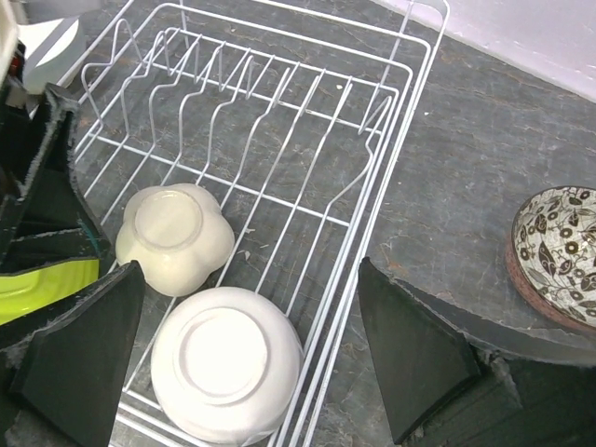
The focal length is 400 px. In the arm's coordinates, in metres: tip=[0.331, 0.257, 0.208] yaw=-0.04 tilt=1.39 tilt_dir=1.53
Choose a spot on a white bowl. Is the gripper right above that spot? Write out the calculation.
White bowl: pixel (226, 372)
Where the gripper would land: (256, 341)
Gap right in the picture ~ -0.018 m
Gap up in the picture ~ -0.019 m
Picture right, in the arm's axes = (cos(yaw), sin(yaw)) = (cos(-0.04), sin(-0.04)) = (0.999, -0.040)
Picture up, in the arm's axes = (-sin(yaw), cos(yaw)) = (0.040, 0.999)
Move = gap right * picture right + gap up * picture up = -0.018 * (0.999, -0.040) + (-0.019) * (0.040, 0.999) = (-0.019, -0.018) m
Target = tip + move = (0.331, 0.257) + (-0.019, -0.018) = (0.312, 0.239) m
Distance to move = sqrt((-0.019)**2 + (-0.018)**2) = 0.026 m
Lined up (within 0.02 m)? 0.026 >= 0.02, so no
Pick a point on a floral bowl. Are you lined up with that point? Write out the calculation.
Floral bowl: pixel (582, 250)
Where the gripper would land: (256, 341)
Gap right in the picture ~ 0.275 m
Gap up in the picture ~ 0.085 m
Picture right, in the arm's axes = (cos(yaw), sin(yaw)) = (cos(-0.04), sin(-0.04)) = (0.999, -0.040)
Picture up, in the arm's axes = (-sin(yaw), cos(yaw)) = (0.040, 0.999)
Move = gap right * picture right + gap up * picture up = 0.275 * (0.999, -0.040) + 0.085 * (0.040, 0.999) = (0.278, 0.074) m
Target = tip + move = (0.331, 0.257) + (0.278, 0.074) = (0.609, 0.331) m
Distance to move = sqrt(0.278**2 + 0.074**2) = 0.288 m
Lined up (within 0.02 m)? 0.288 >= 0.02, so no
